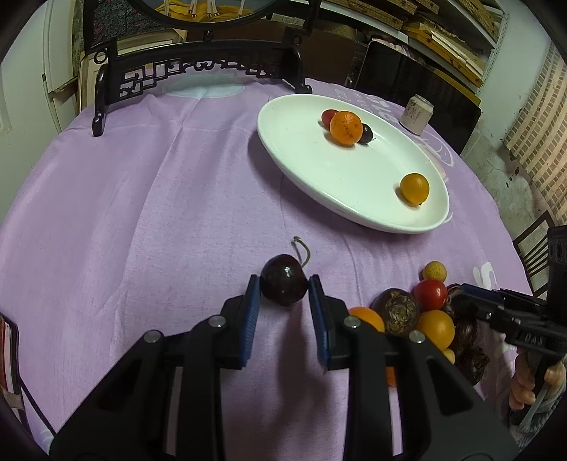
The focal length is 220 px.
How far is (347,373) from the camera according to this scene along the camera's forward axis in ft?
0.382

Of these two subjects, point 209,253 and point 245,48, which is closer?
point 209,253

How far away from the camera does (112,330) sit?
97mm

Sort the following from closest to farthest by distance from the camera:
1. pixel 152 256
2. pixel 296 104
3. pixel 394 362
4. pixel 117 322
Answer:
pixel 394 362 < pixel 117 322 < pixel 152 256 < pixel 296 104

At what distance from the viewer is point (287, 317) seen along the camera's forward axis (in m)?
0.134

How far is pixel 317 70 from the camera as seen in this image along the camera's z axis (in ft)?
2.868

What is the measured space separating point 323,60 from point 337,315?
114.1cm

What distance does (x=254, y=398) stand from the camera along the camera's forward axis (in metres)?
0.098

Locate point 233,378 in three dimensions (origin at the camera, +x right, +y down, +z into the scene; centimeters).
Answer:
(-3.0, 9.1, 10.3)

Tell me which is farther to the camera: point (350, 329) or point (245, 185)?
point (245, 185)

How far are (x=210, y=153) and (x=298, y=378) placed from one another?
216 mm

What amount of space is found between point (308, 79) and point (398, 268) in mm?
502

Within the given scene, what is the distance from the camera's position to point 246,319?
0.081m

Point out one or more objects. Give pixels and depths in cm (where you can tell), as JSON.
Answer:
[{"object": "orange", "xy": [346, 128], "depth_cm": 24.3}, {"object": "dark cherry", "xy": [284, 279], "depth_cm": 11.2}, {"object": "yellow-orange fruit", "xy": [415, 188], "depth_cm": 21.0}, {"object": "can", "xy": [416, 114], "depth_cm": 38.7}, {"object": "white plate", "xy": [319, 184]}]

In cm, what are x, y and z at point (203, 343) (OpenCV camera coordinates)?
(-2.8, 4.1, 6.4)

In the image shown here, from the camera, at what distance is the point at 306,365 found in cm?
11.7

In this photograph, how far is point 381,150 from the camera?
0.296 metres

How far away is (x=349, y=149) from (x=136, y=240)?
263mm
